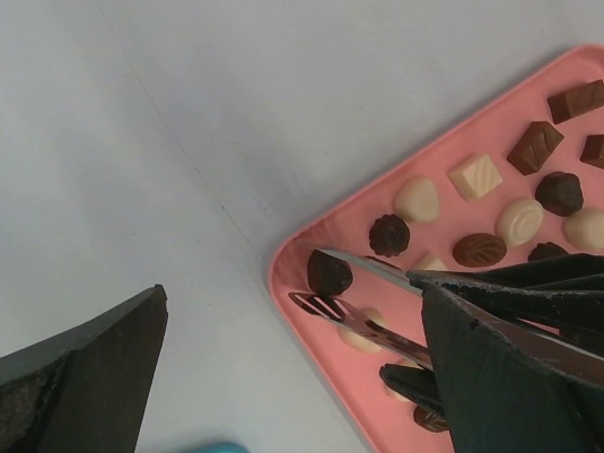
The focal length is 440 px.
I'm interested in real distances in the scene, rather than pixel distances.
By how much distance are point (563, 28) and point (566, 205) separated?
132 millimetres

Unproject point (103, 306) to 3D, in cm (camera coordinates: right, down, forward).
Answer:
(-13.4, 5.4, 29.4)

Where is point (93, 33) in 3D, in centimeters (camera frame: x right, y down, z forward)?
(-13.8, -12.7, 29.1)

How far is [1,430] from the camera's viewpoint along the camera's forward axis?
66 millimetres

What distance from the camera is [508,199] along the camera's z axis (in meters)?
0.325

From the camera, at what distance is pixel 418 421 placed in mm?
316

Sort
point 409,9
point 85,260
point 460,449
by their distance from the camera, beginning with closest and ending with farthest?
1. point 460,449
2. point 85,260
3. point 409,9

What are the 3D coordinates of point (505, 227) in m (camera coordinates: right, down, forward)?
(0.147, 0.001, 0.318)

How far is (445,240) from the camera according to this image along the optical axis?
319 mm

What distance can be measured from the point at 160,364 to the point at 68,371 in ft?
0.755

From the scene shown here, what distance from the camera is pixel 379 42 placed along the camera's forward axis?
0.315m

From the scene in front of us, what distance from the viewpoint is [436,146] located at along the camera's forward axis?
317 millimetres

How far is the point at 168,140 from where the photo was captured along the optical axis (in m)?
0.298

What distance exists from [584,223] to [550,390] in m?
0.298

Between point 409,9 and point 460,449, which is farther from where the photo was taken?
point 409,9

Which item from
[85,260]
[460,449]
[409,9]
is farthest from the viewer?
[409,9]

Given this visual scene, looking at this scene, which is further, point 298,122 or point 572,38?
point 572,38

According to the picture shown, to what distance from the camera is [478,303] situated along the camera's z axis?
0.149 metres

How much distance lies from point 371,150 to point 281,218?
3.16 inches

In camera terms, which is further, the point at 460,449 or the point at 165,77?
the point at 165,77

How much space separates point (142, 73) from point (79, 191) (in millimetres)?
89

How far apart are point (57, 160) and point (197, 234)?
103mm

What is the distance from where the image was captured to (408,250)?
31.5 centimetres
